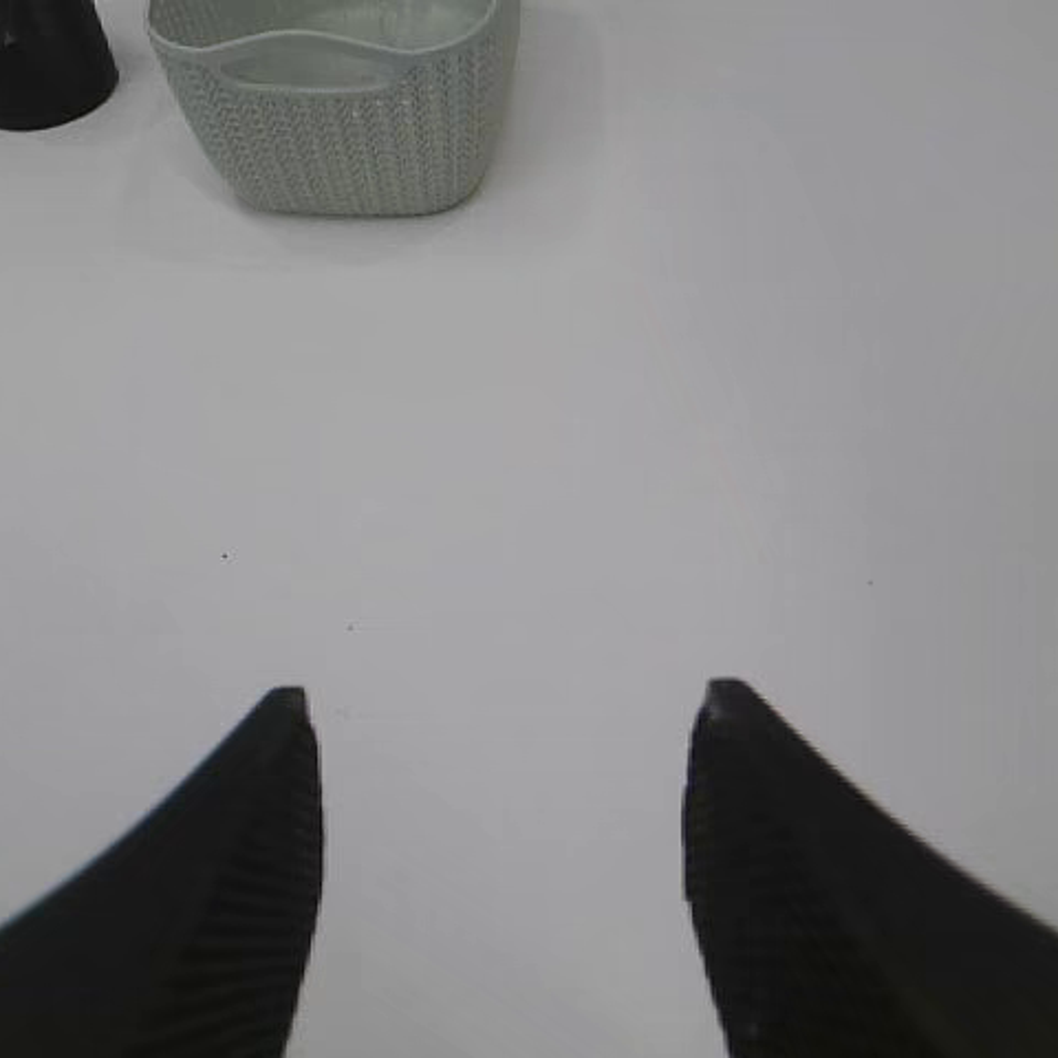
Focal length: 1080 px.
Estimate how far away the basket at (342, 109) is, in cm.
46.3
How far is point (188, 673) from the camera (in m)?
0.37
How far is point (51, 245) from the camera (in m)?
0.51
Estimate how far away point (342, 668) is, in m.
0.37
